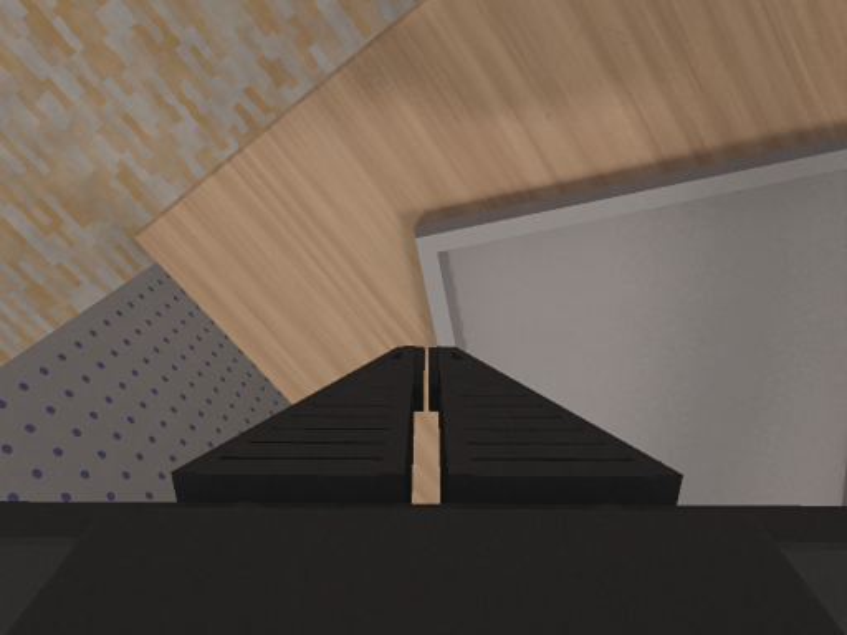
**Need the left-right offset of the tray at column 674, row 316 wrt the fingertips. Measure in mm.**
118 to the right

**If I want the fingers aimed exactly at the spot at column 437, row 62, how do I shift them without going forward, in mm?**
4 to the right / 61 up

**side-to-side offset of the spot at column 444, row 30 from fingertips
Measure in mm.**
7 to the right

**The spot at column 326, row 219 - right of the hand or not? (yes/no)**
No

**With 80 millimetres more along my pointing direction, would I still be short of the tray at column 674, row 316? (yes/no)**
Yes

